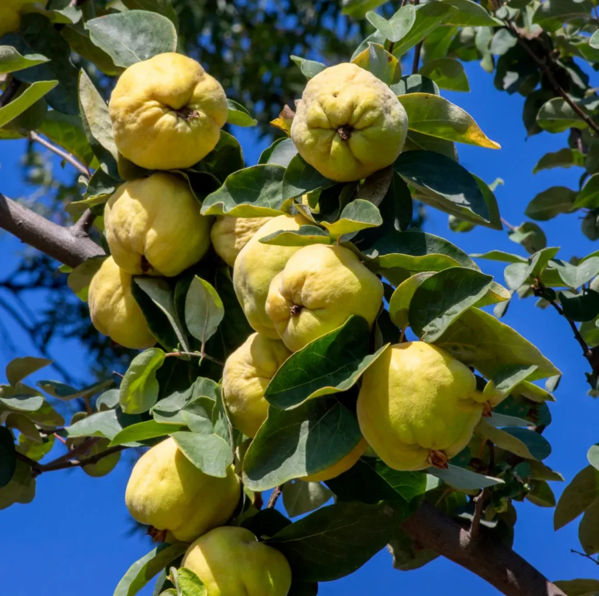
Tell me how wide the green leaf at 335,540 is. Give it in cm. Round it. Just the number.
5
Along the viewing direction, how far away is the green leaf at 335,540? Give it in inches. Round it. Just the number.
32
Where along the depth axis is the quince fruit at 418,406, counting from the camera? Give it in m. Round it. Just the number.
0.73
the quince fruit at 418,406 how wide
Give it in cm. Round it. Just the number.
8
